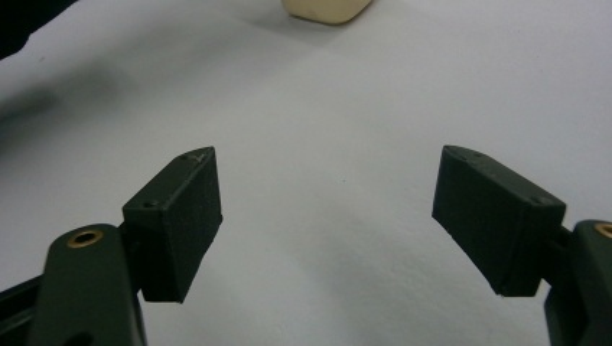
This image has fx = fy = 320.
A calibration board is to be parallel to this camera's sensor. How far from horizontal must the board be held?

About 37 deg

